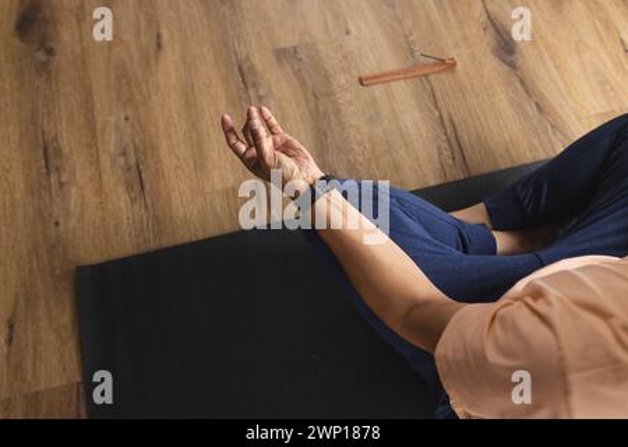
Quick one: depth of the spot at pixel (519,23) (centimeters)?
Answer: In this image, the depth of the spot at pixel (519,23) is roughly 221.3 cm.
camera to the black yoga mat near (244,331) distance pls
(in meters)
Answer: The distance from the camera to the black yoga mat near (244,331) is 1.816 m.
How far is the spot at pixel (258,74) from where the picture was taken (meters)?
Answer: The z-distance from the camera to the spot at pixel (258,74) is 2.133 m.
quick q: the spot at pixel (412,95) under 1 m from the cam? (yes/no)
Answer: no
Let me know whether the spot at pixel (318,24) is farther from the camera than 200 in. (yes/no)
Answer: no
